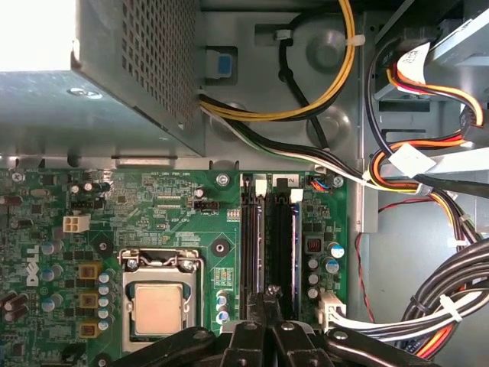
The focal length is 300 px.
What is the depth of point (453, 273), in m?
0.14
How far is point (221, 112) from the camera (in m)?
0.17
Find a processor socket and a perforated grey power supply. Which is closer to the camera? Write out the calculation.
Processor socket: pixel (157, 306), depth ~ 18.7 cm
Perforated grey power supply: pixel (115, 76), depth ~ 6.7 cm
Compare the depths: 6.7 < 18.7
Closer to the camera: perforated grey power supply
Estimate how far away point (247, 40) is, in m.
0.20
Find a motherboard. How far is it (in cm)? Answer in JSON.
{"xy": [46, 215], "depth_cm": 19.4}
